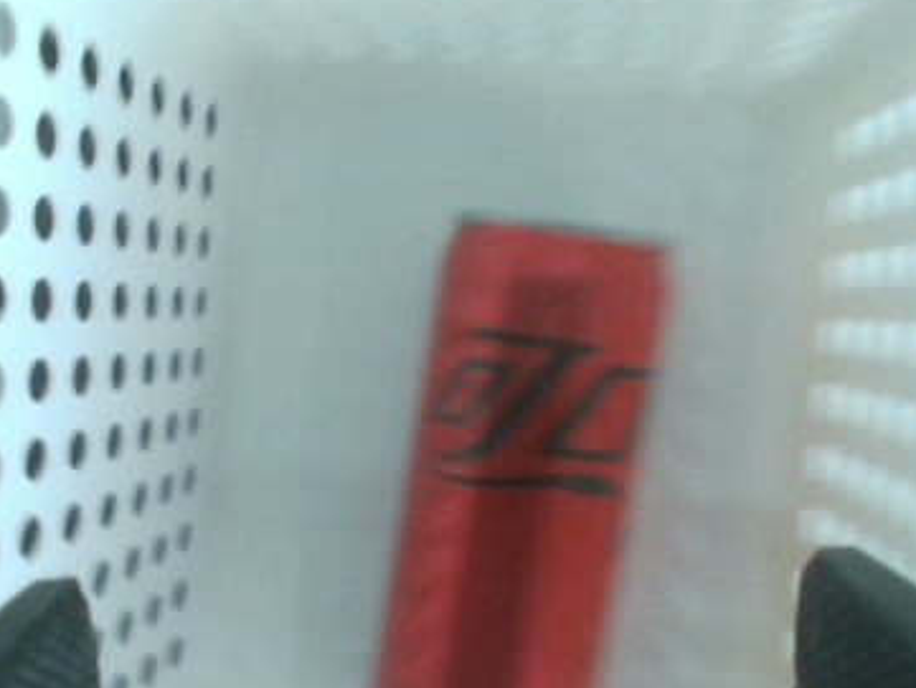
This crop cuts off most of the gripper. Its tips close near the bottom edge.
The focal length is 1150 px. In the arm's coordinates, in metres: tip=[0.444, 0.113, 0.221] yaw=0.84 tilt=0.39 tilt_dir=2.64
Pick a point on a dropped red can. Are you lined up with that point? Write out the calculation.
Dropped red can: pixel (529, 547)
Spot straight below the gripper: (496, 527)
Error right in the image ≈ 0.006 m
Error up in the image ≈ -0.004 m
Image right, in the arm's axes = (cos(yaw), sin(yaw)) = (cos(0.84), sin(0.84)) = (0.667, 0.745)
Image up, in the arm's axes = (-sin(yaw), cos(yaw)) = (-0.745, 0.667)
Move = error right × image right + error up × image up = 0.006 × (0.667, 0.745) + (-0.004) × (-0.745, 0.667) = (0.007, 0.002) m
New position = tip + move = (0.444, 0.113) + (0.007, 0.002) = (0.451, 0.115) m
Distance to move = √(0.007² + 0.002²) = 0.007 m
Lined up (within 0.02 m)? 0.007 < 0.02, so yes
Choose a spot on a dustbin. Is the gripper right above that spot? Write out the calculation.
Dustbin: pixel (44, 412)
Spot straight below the gripper: (496, 527)
Error right in the image ≈ -0.079 m
Error up in the image ≈ 0.024 m
Image right, in the arm's axes = (cos(yaw), sin(yaw)) = (cos(0.84), sin(0.84)) = (0.667, 0.745)
Image up, in the arm's axes = (-sin(yaw), cos(yaw)) = (-0.745, 0.667)
Move = error right × image right + error up × image up = -0.079 × (0.667, 0.745) + 0.024 × (-0.745, 0.667) = (-0.071, -0.043) m
New position = tip + move = (0.444, 0.113) + (-0.071, -0.043) = (0.373, 0.070) m
Distance to move = √((-0.071)² + (-0.043)²) = 0.083 m
Lined up (within 0.02 m)? 0.083 ≥ 0.02, so no
